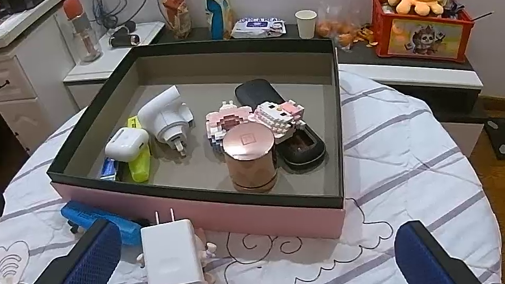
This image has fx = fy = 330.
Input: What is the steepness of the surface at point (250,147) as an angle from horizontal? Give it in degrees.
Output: 4
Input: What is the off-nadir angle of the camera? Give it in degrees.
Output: 44
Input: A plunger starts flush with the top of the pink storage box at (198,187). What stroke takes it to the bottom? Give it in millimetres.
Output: 53
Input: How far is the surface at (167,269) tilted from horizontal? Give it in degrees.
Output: 8
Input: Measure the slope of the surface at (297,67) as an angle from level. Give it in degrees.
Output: 73
